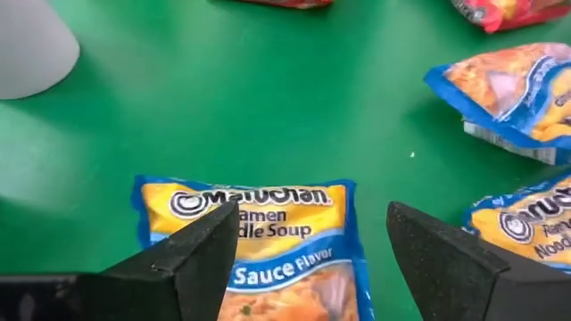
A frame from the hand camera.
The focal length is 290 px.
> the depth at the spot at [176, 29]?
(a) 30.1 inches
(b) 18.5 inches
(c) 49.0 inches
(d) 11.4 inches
d
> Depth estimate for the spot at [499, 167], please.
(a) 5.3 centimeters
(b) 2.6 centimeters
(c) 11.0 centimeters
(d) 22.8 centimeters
d
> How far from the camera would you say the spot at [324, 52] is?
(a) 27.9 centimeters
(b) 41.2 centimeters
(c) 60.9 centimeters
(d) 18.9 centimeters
a
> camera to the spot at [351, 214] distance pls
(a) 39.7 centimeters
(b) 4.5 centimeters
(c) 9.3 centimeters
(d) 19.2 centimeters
d
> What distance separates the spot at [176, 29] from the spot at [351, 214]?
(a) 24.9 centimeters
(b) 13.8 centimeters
a
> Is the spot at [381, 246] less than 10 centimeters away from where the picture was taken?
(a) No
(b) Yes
a
